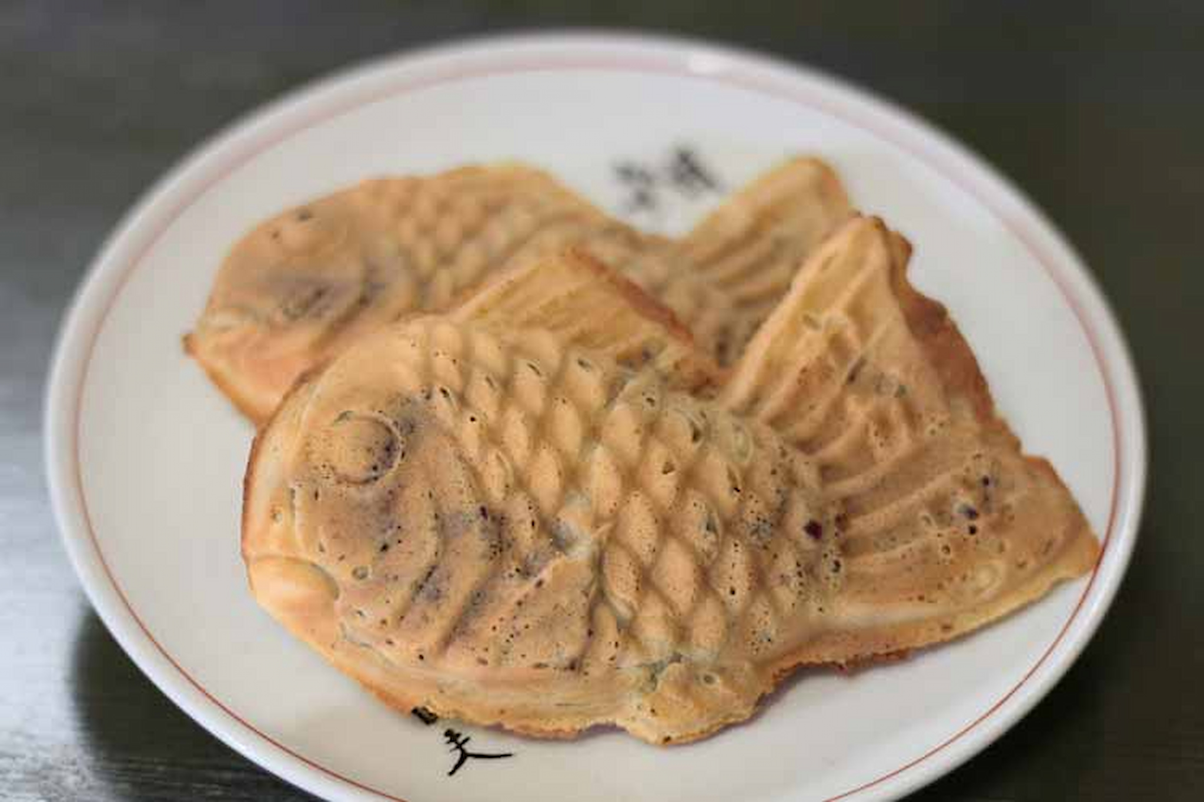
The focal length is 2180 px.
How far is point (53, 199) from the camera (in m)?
0.48
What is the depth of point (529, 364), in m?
0.35
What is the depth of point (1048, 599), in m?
0.36
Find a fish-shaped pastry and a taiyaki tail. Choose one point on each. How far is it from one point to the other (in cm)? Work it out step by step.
Fish-shaped pastry: at (645, 500), depth ≈ 34.2 cm
Taiyaki tail: at (906, 452), depth ≈ 36.6 cm
Difference across the image ≈ 4.5 cm
Depth difference = 36.6 - 34.2 = 2.4 cm
Distance = sqrt(difference across the image^2 + depth difference^2) = sqrt(4.5^2 + 2.4^2) = 5.1 cm
